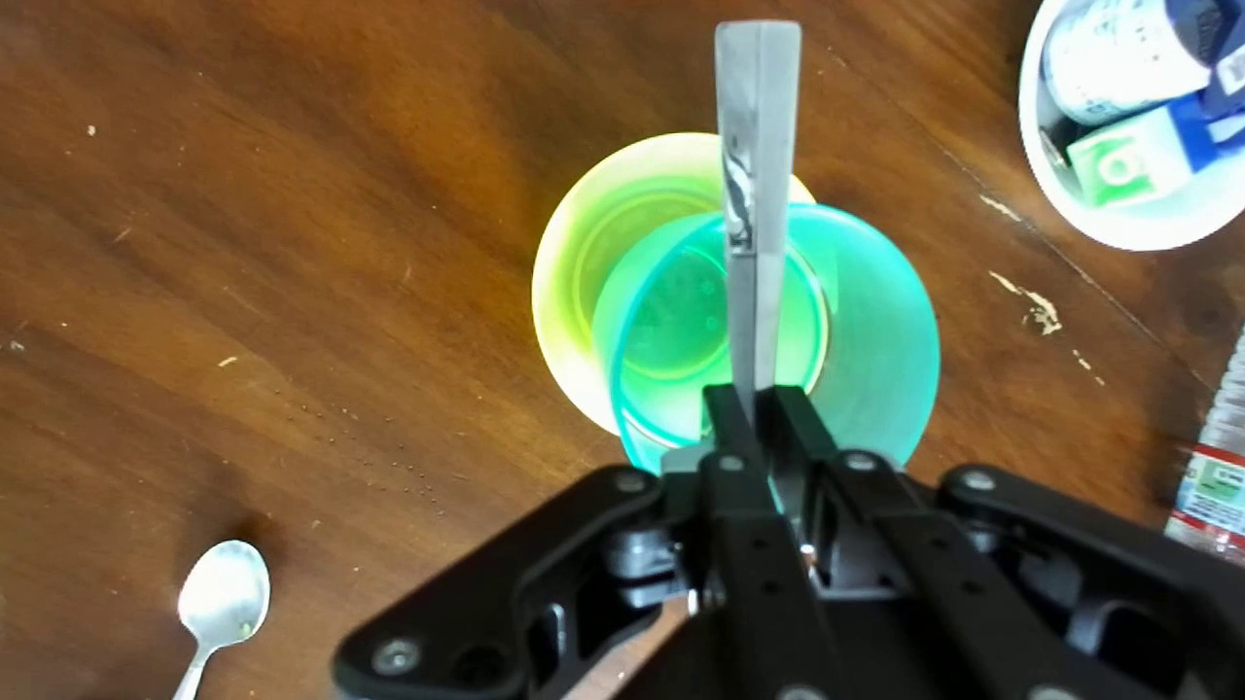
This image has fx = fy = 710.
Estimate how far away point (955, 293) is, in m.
0.343
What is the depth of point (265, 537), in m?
0.308
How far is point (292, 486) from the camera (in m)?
0.306
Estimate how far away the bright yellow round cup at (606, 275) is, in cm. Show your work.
Physical span ≈ 10.5 cm
Edges: (557, 383), (672, 133)
Span in the image = √((672 − 557)² + (383 − 133)²) = 275 px
Distance from the camera = focal length × physical span ÷ span in the image = 710 × 10.5 ÷ 275 = 27.1 cm
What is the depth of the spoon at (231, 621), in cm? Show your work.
Physical span ≈ 3.4 cm
Edges: (180, 618), (262, 623)
Span in the image = √((262 − 180)² + (623 − 618)²) = 82 px
Distance from the camera = focal length × physical span ÷ span in the image = 710 × 3.4 ÷ 82 = 29.4 cm
